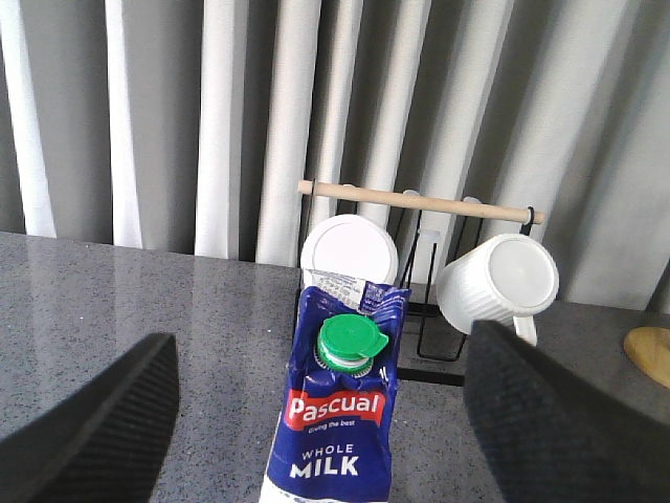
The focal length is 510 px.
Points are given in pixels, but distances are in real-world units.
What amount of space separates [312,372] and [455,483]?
241 mm

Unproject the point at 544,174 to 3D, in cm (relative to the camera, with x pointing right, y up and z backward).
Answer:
(25.1, 6.5, -62.0)

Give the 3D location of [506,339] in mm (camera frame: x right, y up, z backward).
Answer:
(32, -21, -96)

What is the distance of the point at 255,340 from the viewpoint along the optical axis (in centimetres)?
54.7

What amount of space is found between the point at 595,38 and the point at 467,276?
29.9 centimetres

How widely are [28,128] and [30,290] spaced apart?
193mm

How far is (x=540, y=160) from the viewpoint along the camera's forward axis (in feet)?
2.017

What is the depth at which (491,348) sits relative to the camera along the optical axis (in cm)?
9.8

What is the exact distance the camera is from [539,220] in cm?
51.1

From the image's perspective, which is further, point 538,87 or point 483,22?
point 538,87

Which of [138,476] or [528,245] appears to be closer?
[138,476]

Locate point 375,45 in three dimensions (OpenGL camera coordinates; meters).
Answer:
(0.045, 0.208, -0.586)

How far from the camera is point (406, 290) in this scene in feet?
0.959

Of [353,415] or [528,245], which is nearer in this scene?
[353,415]

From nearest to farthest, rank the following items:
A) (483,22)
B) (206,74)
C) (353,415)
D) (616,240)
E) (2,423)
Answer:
(353,415) → (2,423) → (483,22) → (206,74) → (616,240)

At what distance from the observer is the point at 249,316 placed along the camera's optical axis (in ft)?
1.908

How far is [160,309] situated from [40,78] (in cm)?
29.8

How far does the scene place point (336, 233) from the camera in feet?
1.500

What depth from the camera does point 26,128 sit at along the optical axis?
614 mm

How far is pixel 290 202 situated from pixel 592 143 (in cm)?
38.9

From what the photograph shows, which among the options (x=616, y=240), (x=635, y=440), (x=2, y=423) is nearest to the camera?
(x=635, y=440)

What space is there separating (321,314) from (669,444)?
0.215 m

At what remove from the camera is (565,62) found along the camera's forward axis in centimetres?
56.4
